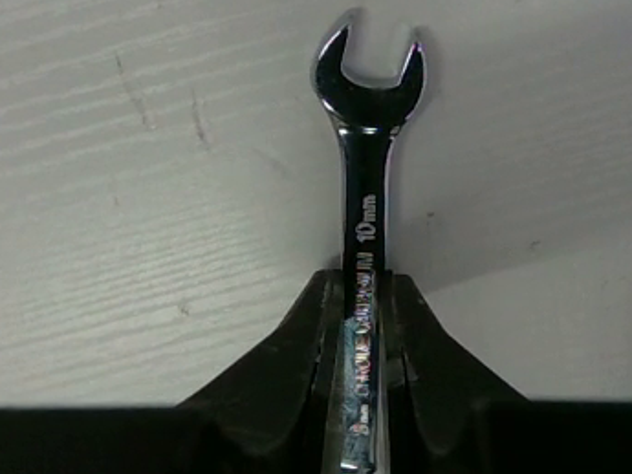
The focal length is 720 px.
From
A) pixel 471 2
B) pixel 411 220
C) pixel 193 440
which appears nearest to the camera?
pixel 193 440

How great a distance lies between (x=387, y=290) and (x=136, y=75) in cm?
6.1

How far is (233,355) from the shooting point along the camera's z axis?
161 millimetres

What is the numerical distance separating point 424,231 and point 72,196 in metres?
0.07

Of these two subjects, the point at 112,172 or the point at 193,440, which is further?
the point at 112,172

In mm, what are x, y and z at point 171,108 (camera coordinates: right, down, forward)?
(-27, -24, 134)

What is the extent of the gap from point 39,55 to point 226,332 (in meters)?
0.07

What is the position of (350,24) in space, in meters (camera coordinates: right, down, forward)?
(0.006, -0.037, 0.125)

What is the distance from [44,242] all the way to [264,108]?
2.13 inches

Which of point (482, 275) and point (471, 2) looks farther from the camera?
point (482, 275)

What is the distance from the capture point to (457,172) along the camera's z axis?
0.14 m

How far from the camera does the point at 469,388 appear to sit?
0.09 m

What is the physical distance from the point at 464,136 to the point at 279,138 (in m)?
0.04

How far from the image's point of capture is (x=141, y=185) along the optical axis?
0.466 feet

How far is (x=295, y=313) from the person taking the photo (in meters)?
0.12

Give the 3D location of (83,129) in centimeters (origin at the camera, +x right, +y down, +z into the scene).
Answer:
(-4.3, -2.0, 13.7)

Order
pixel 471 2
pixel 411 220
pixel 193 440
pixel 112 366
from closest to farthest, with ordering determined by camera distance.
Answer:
pixel 193 440 < pixel 471 2 < pixel 411 220 < pixel 112 366

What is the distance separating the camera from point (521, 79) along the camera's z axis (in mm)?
128

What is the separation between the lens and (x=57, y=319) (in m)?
0.16

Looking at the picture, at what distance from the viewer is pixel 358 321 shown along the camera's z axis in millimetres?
147

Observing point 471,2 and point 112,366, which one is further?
point 112,366

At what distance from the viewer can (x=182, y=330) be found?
0.16 metres

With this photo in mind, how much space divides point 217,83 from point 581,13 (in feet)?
0.22
